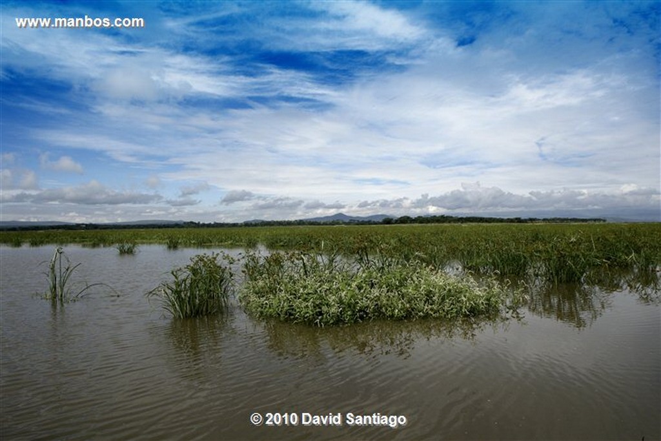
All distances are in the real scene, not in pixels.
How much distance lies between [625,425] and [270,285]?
279 inches

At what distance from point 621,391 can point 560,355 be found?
1.27 m

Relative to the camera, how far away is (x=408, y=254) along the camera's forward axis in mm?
13570

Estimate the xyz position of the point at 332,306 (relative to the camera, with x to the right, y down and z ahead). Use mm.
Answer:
(46, 1731, 8242)

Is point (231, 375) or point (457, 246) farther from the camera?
point (457, 246)

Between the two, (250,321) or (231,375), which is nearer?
(231,375)

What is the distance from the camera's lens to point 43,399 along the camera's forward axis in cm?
520

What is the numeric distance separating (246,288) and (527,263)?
30.2 ft

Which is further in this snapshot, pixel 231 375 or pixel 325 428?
pixel 231 375

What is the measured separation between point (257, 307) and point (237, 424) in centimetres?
465

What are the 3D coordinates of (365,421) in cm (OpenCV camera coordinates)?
(39, 222, 451)

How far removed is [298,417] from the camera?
4.68 metres

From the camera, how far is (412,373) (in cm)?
575

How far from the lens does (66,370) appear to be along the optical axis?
20.2 ft

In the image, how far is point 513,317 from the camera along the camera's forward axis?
8.58 meters

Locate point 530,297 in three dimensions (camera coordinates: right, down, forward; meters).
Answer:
(5.12, 1.99, 10.48)

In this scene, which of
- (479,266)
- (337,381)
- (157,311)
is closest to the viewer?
(337,381)

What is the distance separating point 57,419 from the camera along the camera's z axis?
472 centimetres

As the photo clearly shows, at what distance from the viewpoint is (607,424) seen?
4305 millimetres

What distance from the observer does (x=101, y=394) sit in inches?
209

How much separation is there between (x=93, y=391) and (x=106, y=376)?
0.53m

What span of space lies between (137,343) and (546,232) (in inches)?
999

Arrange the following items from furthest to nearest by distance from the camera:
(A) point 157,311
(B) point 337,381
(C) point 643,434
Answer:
(A) point 157,311 → (B) point 337,381 → (C) point 643,434
